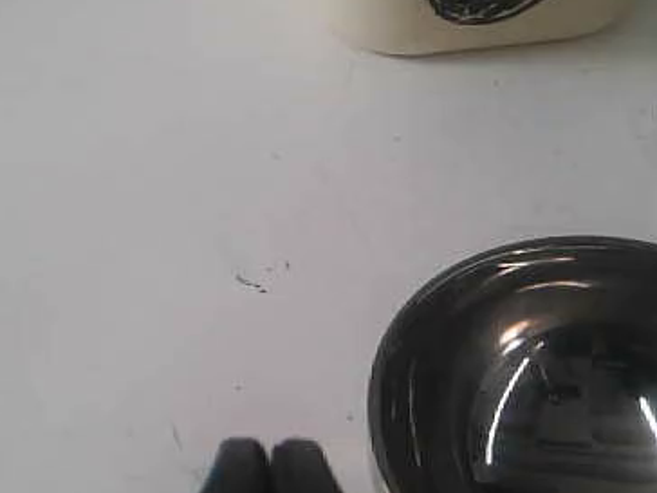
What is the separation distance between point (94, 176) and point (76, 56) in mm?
103

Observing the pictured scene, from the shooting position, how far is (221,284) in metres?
0.32

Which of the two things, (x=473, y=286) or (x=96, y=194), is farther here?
(x=96, y=194)

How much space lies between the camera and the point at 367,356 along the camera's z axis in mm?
296

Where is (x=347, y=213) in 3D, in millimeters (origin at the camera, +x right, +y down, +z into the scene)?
(7, -13, 350)

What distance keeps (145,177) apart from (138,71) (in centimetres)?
8.6

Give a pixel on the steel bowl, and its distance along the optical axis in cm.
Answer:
(610, 454), 24.9 cm

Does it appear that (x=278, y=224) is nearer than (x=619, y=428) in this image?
No

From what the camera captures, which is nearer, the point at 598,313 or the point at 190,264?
the point at 598,313

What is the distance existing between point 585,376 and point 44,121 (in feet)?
0.87

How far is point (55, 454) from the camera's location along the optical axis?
0.865 feet

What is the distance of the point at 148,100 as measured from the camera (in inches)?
16.22

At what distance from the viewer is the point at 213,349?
0.974 ft

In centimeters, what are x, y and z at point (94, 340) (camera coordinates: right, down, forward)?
(-8.0, 3.2, 29.9)

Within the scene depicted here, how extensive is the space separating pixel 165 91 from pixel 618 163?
203 millimetres

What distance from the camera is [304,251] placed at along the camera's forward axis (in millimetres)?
334

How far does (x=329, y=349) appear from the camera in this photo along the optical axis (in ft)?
0.98

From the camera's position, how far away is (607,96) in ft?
1.34
